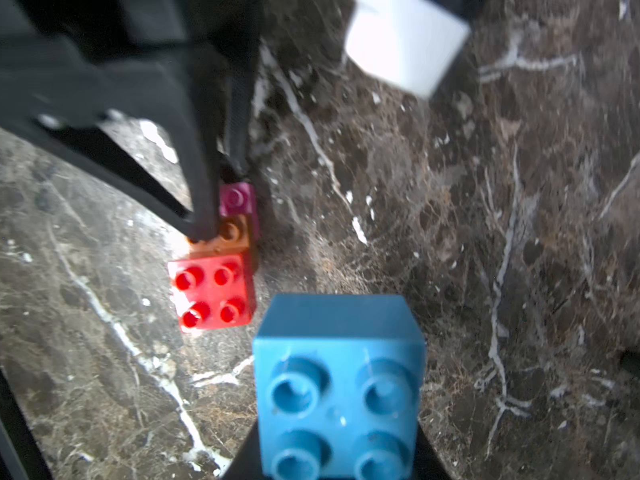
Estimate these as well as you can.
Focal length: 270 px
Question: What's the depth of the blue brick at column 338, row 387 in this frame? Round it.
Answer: Estimated at 5 cm.

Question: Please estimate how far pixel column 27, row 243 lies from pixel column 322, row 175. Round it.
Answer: The distance is about 18 cm.

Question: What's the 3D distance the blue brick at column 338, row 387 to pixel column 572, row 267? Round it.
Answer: The distance is about 24 cm.

